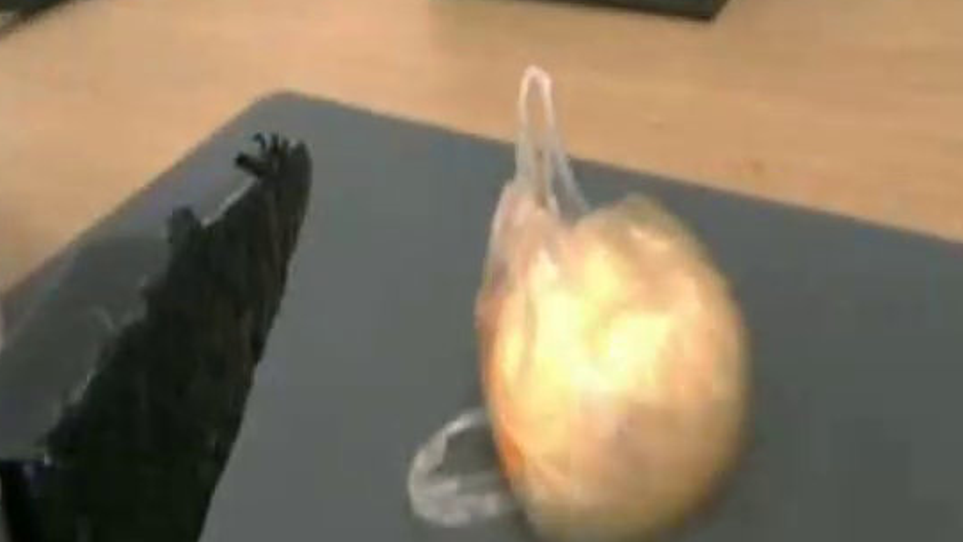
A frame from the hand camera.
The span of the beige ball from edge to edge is 74mm.
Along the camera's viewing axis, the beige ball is 233mm out.
